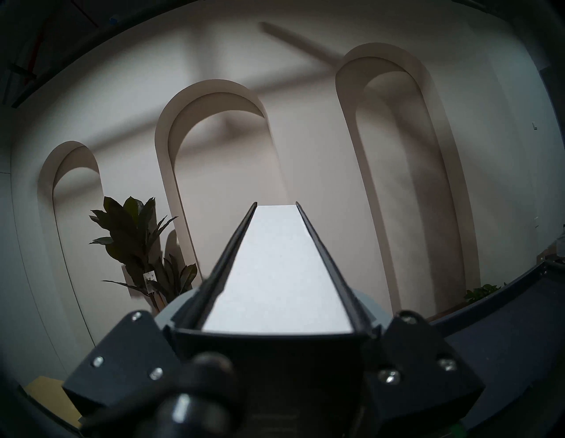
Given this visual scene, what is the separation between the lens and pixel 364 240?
55.04 inches

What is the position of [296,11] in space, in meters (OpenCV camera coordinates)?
(0.139, -1.543, 1.356)

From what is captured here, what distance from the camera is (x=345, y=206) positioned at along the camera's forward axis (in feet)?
4.57

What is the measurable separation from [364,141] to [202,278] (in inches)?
63.65

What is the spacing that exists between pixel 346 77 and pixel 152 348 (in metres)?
1.96

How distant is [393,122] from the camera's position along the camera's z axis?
5.124 ft

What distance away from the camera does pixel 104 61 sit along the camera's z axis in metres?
1.38

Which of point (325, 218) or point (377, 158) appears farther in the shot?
point (377, 158)

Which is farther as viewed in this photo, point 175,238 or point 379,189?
point 379,189

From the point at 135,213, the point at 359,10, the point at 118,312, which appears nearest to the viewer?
the point at 135,213

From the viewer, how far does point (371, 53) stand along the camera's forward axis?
1.48 meters

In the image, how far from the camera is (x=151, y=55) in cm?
137.4

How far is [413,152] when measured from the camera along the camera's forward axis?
156.3 cm

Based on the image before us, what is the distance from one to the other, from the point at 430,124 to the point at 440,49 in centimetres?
65.4

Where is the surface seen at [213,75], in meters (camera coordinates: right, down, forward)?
(-0.444, -0.980, 1.376)

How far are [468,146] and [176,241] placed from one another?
221.6 centimetres

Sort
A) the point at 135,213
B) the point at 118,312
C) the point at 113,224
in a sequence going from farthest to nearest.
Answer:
the point at 118,312
the point at 135,213
the point at 113,224

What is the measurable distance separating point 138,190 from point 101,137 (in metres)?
0.54

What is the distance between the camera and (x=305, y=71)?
4.493 feet

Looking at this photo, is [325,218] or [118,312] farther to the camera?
[118,312]

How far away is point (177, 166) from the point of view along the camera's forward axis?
5.207 ft

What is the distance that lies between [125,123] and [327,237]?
163.4 cm

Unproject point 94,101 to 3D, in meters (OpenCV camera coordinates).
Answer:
(-1.432, -0.912, 1.386)
